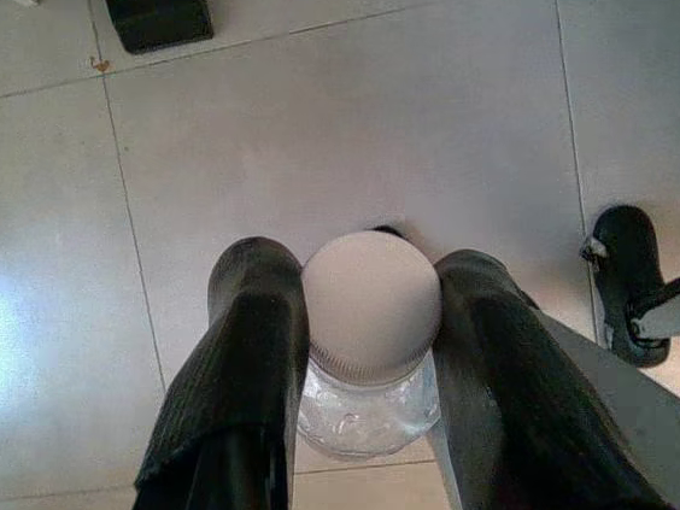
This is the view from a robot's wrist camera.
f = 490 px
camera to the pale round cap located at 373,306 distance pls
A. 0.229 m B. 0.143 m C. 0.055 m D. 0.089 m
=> D. 0.089 m
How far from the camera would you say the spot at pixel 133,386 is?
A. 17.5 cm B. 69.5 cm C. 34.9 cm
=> B. 69.5 cm
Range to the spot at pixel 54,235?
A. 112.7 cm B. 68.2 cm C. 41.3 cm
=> B. 68.2 cm
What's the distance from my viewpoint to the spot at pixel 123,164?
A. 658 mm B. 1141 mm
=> A. 658 mm
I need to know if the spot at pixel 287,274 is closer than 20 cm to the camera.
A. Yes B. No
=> A. Yes
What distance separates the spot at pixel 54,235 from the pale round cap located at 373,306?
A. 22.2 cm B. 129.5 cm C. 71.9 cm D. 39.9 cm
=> C. 71.9 cm
